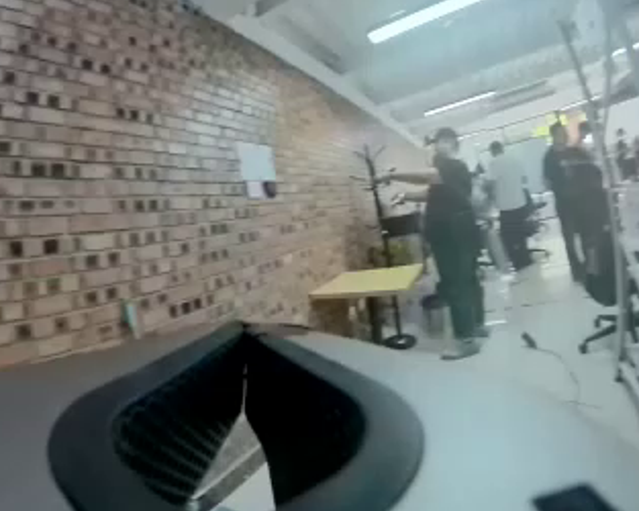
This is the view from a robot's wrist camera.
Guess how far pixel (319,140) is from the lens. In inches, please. Looks like 96.6 in.
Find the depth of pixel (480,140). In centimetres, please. Somewhere near 390.9 cm.
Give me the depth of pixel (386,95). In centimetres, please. The camera is 392.7 cm from pixel (386,95).
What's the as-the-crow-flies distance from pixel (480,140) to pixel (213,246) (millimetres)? My estimate is 4000 mm.
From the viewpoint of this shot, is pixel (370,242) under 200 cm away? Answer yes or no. no
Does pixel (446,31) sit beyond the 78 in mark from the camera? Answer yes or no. yes
